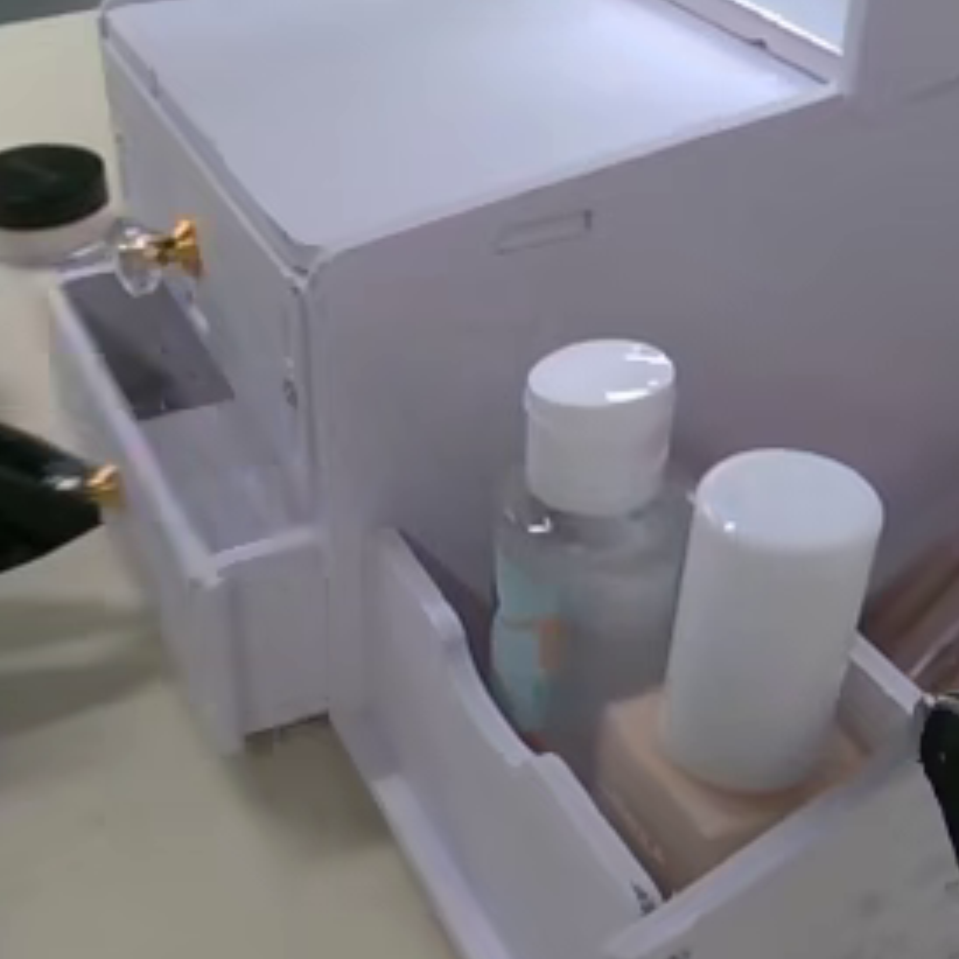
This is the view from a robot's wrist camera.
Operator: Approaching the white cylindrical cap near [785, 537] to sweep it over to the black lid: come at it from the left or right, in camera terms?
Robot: right
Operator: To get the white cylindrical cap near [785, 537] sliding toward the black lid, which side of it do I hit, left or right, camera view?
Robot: right
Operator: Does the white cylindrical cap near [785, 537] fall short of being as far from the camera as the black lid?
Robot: yes
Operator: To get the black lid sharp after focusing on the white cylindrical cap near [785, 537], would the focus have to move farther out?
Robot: yes
